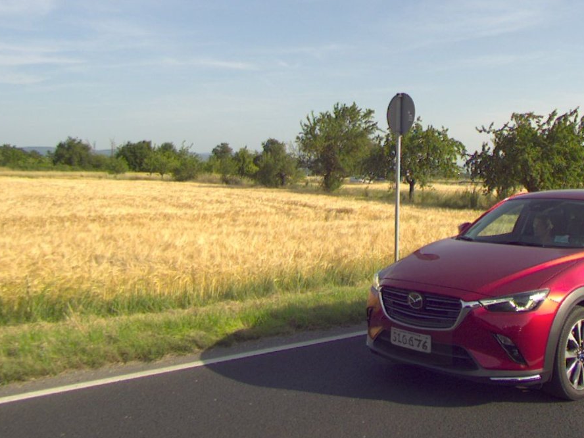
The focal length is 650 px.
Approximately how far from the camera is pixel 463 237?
5.97m

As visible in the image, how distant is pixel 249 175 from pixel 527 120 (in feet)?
140

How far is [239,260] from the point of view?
1162 cm

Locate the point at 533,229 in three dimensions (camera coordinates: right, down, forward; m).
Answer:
(2.60, 0.11, 6.91)

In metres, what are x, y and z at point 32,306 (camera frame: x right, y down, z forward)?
(-3.31, 1.08, 8.67)

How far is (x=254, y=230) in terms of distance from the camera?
15658 mm

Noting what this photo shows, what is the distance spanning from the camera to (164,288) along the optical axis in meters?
10.2

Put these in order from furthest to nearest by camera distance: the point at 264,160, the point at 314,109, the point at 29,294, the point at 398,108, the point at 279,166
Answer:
the point at 279,166 → the point at 264,160 → the point at 314,109 → the point at 398,108 → the point at 29,294

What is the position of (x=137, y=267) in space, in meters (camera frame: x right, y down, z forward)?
(-2.37, 0.71, 10.35)

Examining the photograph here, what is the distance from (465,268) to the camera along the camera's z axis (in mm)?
4994

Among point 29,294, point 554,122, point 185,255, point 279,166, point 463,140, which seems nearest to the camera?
point 29,294

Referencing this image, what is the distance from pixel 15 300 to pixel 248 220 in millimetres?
10659

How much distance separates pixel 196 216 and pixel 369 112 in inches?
1197

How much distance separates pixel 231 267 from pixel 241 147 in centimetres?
6510

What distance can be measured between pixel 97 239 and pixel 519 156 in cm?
2435

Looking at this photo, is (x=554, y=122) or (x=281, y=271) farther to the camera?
(x=554, y=122)

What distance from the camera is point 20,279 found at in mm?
9134

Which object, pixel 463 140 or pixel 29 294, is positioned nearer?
pixel 29 294

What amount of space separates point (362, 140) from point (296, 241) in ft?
114

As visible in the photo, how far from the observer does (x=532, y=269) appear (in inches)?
188

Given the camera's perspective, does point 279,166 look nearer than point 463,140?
No

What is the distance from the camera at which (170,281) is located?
32.8 feet

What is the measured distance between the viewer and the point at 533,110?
32.9 meters
